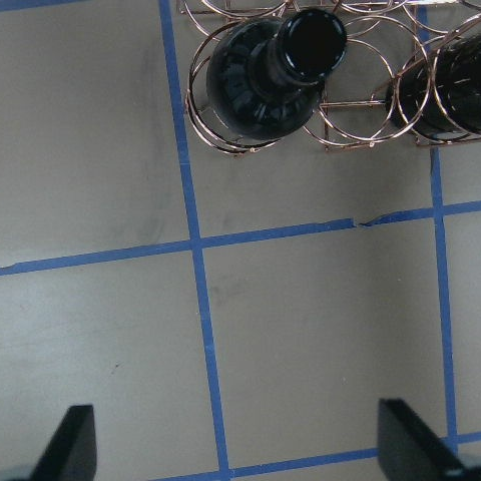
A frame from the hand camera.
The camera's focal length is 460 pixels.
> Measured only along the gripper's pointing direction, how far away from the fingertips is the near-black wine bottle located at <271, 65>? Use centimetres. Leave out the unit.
5.9
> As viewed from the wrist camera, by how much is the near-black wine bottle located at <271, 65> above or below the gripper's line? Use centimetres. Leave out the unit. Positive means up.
13.2
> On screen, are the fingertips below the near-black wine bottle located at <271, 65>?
yes
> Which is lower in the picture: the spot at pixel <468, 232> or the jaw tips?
the jaw tips
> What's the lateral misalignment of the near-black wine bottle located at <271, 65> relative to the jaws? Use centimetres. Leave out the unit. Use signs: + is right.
2.0
